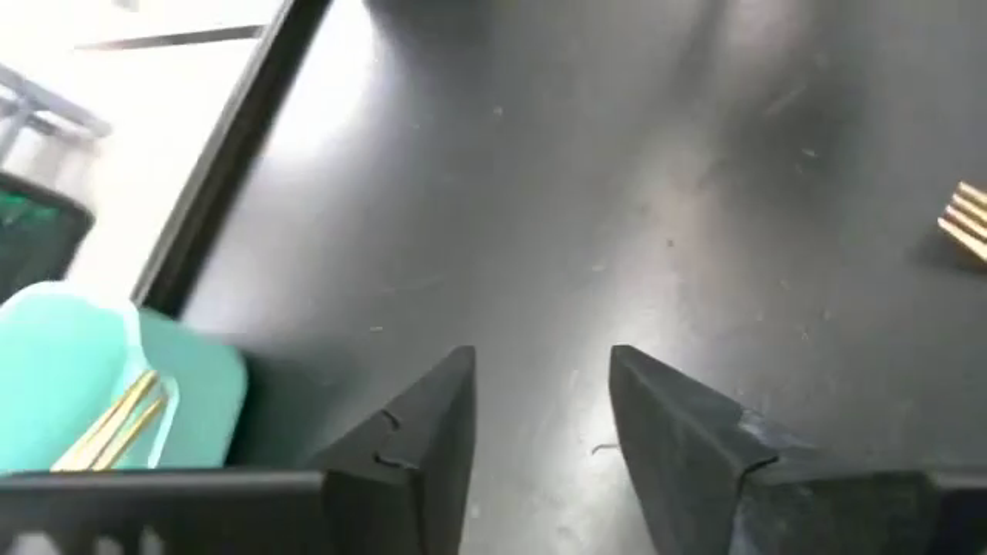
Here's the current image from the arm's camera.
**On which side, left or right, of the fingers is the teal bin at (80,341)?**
left

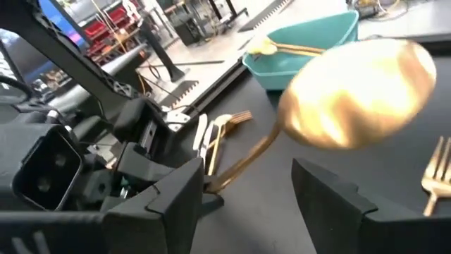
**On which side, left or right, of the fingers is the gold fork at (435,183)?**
right

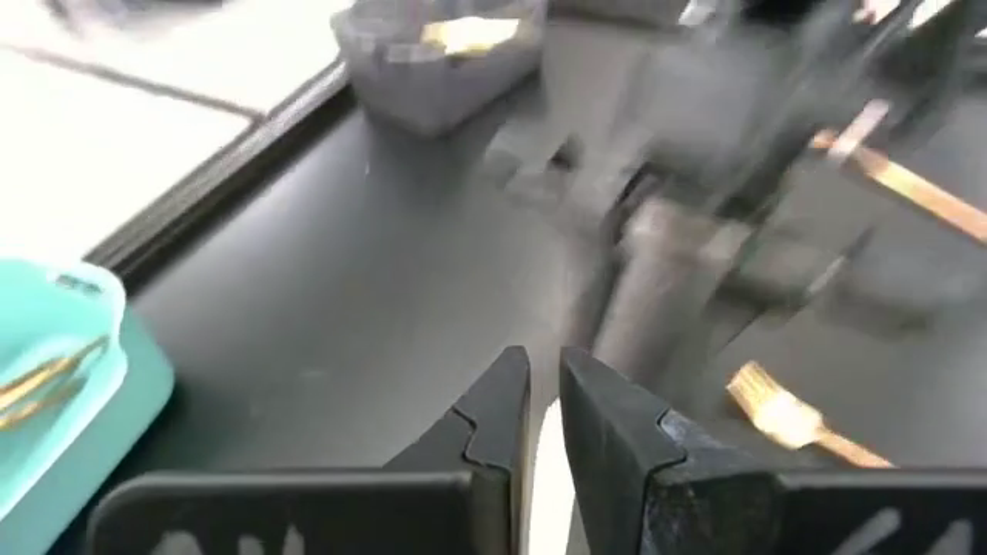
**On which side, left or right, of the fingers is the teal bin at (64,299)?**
left

